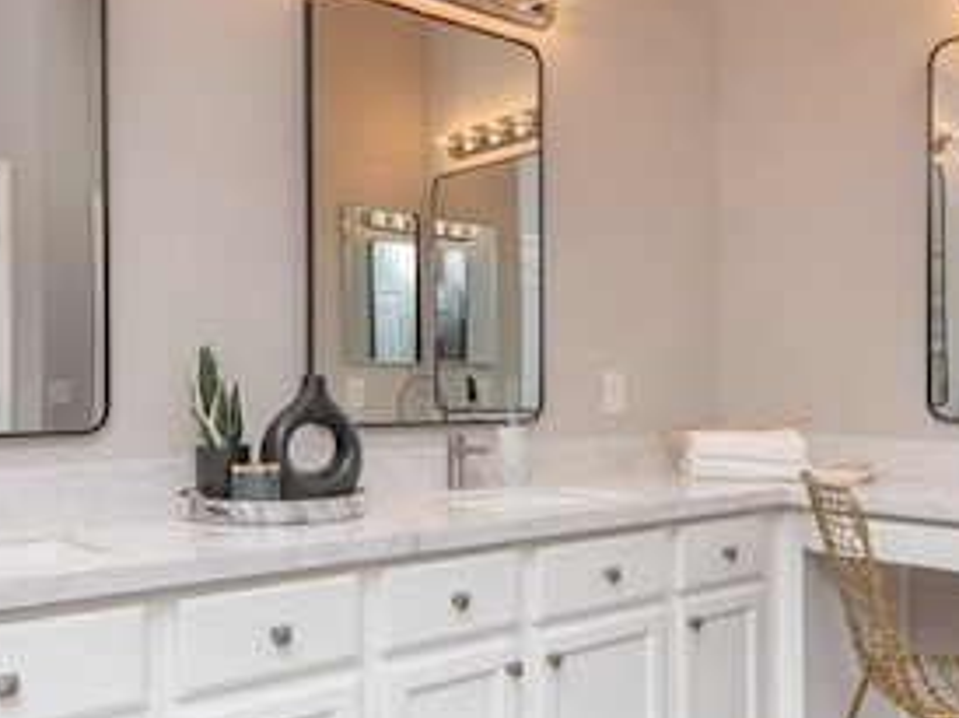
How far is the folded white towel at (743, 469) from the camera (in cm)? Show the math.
Edges: (681, 469), (802, 472)
Physical span ≈ 31.7 cm
Apparent span = √((802 − 681)² + (472 − 469)²) = 121 px
Focal length ≈ 1050 px
Depth = focal length × physical span / apparent span = 1050 × 31.7 / 121 = 275.1 cm
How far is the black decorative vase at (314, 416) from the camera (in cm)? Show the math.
Edges: (310, 373), (310, 499)
Physical span ≈ 25.0 cm
Apparent span = 499 − 373 = 126 px
Depth = focal length × physical span / apparent span = 1050 × 25.0 / 126 = 208.3 cm
